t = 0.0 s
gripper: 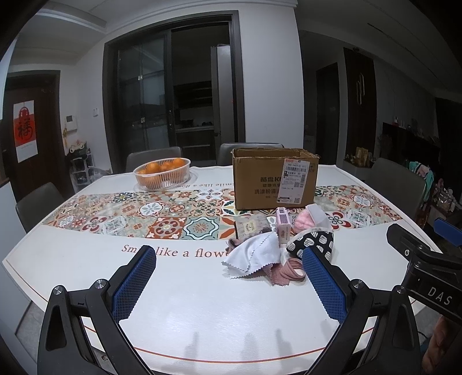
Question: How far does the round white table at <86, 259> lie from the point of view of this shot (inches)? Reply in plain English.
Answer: The distance from the camera to the round white table at <86, 259> is 12.1 inches.

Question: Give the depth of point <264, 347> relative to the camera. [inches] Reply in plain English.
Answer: From the lens, point <264, 347> is about 6.7 inches away.

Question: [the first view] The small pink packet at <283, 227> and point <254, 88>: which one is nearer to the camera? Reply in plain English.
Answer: From the camera's viewpoint, the closer of the small pink packet at <283, 227> and point <254, 88> is the small pink packet at <283, 227>.

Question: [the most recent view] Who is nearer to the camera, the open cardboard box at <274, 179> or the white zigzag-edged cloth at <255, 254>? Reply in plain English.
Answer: Depth-wise, of the open cardboard box at <274, 179> and the white zigzag-edged cloth at <255, 254>, the nearer is the white zigzag-edged cloth.

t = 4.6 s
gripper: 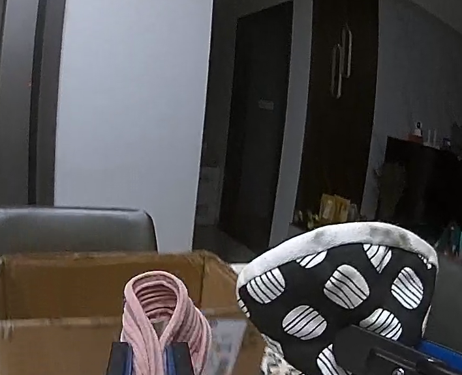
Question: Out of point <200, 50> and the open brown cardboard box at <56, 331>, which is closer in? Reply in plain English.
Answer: Of point <200, 50> and the open brown cardboard box at <56, 331>, the shallower in depth is the open brown cardboard box at <56, 331>.

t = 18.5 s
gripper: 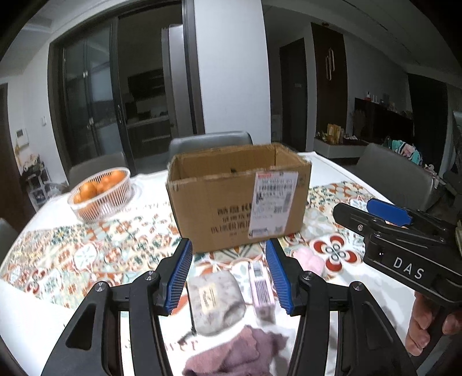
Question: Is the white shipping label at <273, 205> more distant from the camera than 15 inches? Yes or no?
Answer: no

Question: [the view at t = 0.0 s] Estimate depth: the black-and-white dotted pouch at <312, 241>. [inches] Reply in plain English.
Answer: The camera sees the black-and-white dotted pouch at <312, 241> at a depth of 11.5 inches.

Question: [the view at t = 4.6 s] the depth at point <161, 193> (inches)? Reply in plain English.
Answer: The range from the camera to point <161, 193> is 63.0 inches.

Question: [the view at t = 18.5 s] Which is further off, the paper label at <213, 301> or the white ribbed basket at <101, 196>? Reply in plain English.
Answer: Between the paper label at <213, 301> and the white ribbed basket at <101, 196>, the one lying at greater depth is the white ribbed basket.

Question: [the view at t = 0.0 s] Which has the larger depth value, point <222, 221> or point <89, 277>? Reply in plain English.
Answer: Between point <222, 221> and point <89, 277>, the more distant from the lens is point <222, 221>.

